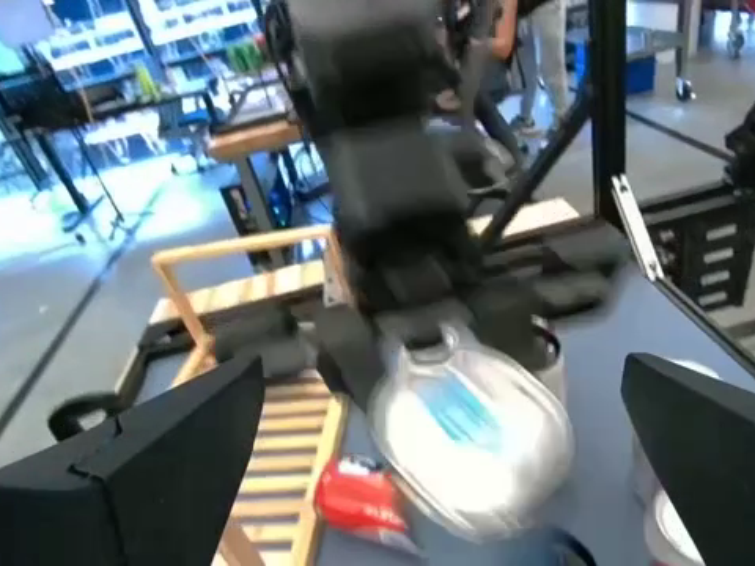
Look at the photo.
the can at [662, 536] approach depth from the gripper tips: 12.4 centimetres
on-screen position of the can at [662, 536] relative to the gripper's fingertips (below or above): below
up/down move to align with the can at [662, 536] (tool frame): 17.4 centimetres down
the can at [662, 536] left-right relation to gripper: right
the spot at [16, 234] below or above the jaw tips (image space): above
